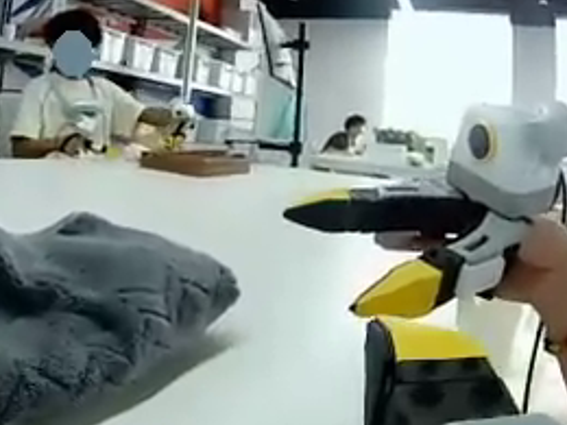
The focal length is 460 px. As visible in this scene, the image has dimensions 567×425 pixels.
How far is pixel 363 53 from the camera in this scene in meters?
5.42

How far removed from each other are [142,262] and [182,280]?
32mm

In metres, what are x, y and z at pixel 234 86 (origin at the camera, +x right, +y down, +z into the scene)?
(-0.499, -1.317, 4.667)

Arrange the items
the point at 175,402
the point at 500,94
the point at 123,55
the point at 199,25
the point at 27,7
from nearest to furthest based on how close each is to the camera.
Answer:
the point at 175,402 → the point at 27,7 → the point at 123,55 → the point at 199,25 → the point at 500,94

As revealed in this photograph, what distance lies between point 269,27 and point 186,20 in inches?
70.26

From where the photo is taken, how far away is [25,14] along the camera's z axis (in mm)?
2580

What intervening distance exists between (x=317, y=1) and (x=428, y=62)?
1601 mm

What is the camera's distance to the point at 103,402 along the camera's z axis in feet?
0.81

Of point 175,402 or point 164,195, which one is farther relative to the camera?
point 164,195

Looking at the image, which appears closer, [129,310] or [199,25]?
[129,310]

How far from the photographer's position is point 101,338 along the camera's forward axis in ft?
0.83

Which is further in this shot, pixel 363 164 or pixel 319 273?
pixel 363 164

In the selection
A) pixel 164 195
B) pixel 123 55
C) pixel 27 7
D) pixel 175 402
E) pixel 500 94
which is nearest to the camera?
pixel 175 402

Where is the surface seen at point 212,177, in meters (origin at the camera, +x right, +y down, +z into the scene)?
(-0.229, -0.112, 1.472)

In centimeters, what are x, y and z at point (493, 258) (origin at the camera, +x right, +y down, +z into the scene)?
(12.8, 3.2, 25.7)

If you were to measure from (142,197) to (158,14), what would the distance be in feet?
9.68

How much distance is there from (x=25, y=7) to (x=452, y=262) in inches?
129.61

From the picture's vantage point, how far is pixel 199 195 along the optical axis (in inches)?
43.40

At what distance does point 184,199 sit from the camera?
101.7 centimetres

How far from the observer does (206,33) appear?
4.09m

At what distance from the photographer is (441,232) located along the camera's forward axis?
341 mm

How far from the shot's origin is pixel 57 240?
13.37 inches

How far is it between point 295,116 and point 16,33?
1.93m
